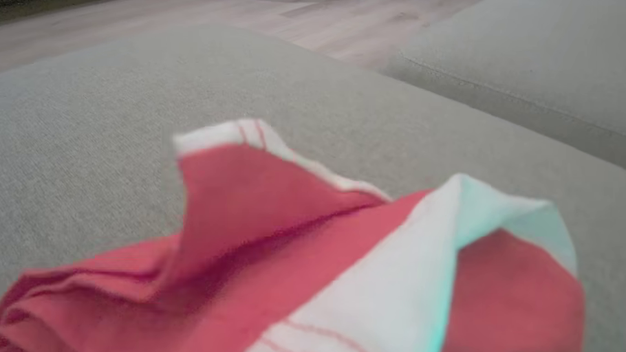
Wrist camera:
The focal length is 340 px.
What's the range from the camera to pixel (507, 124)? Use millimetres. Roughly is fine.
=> 292 mm
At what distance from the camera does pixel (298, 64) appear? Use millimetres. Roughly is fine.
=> 348 mm
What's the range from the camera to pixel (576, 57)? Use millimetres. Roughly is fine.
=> 471 mm
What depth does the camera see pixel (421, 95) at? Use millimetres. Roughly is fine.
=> 321 mm
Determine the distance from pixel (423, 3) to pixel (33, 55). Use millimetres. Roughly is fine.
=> 2015 mm
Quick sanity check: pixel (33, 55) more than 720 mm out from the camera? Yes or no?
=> yes
